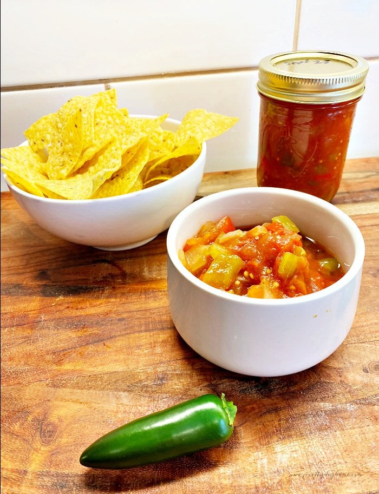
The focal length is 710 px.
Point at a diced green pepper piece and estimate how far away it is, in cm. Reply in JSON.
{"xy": [223, 271], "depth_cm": 39.1}
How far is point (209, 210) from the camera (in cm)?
43.6
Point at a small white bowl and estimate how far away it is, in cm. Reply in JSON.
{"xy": [116, 209], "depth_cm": 45.2}
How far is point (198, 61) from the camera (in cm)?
55.0
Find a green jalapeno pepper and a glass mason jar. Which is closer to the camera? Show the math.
Green jalapeno pepper: pixel (164, 434), depth ≈ 35.8 cm
Glass mason jar: pixel (307, 119), depth ≈ 46.4 cm
Comparison: 35.8 < 46.4
Closer: green jalapeno pepper
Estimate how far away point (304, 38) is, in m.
0.536
